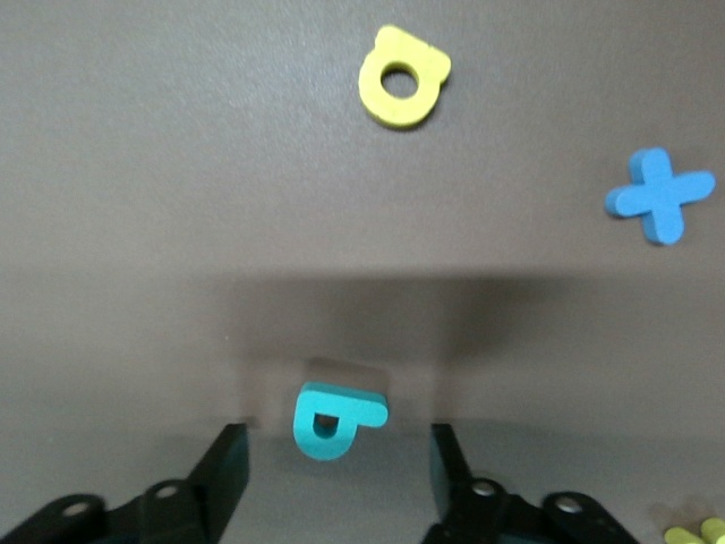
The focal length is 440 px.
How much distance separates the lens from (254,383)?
157 mm

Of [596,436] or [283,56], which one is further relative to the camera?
[596,436]

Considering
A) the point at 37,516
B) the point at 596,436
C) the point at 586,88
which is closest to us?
the point at 37,516

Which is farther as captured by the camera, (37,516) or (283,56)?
(283,56)

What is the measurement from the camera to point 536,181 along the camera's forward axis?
0.141 metres

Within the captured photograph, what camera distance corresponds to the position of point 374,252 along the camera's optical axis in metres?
0.147

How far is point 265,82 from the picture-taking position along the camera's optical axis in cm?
13.8

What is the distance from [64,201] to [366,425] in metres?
0.128

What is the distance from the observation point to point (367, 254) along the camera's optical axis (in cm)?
14.7

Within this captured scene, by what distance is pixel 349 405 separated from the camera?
15.0cm

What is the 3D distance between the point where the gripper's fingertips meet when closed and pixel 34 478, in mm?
117

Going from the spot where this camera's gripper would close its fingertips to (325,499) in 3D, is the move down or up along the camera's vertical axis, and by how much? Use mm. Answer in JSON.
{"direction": "down", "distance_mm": 21}

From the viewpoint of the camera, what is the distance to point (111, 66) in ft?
0.453

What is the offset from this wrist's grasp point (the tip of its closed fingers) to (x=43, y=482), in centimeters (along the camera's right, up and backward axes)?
(-11.3, -1.6, -0.2)

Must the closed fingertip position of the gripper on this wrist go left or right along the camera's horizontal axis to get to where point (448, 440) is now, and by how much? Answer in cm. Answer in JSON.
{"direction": "right", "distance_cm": 3.7}

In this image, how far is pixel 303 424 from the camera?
5.97 inches

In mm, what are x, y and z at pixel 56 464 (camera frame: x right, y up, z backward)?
(-118, -71, -165)

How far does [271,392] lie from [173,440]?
4.2 centimetres

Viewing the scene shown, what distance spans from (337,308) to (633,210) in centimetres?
10.0

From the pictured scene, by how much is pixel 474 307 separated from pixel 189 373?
0.338ft

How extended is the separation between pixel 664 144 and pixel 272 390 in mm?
153

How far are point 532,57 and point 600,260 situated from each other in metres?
0.068

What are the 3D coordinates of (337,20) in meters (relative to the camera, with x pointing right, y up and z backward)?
(-0.009, 0.079, -0.134)

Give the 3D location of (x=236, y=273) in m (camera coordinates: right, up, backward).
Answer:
(-0.044, 0.001, -0.149)

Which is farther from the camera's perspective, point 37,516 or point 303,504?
point 303,504

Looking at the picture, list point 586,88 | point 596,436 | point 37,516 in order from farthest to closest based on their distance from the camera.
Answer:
point 596,436
point 586,88
point 37,516

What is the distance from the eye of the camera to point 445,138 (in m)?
0.139
